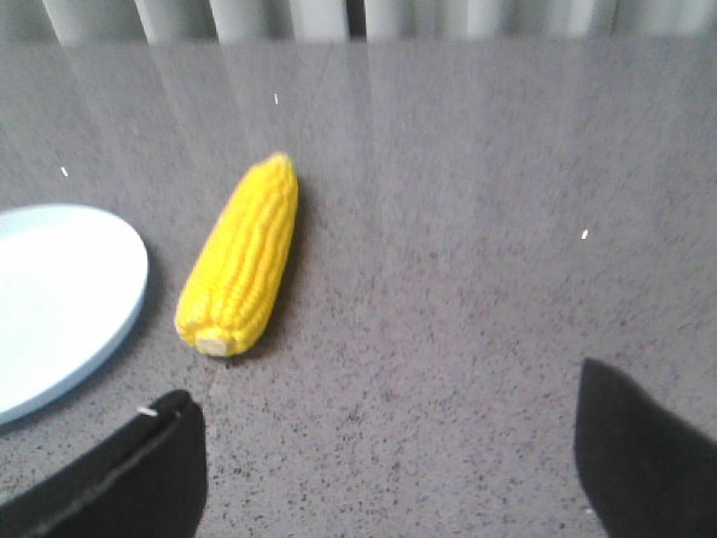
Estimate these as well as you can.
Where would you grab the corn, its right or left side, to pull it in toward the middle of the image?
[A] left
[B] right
B
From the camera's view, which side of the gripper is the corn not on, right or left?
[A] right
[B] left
A
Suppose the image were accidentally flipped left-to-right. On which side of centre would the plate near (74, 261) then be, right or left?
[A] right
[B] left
A
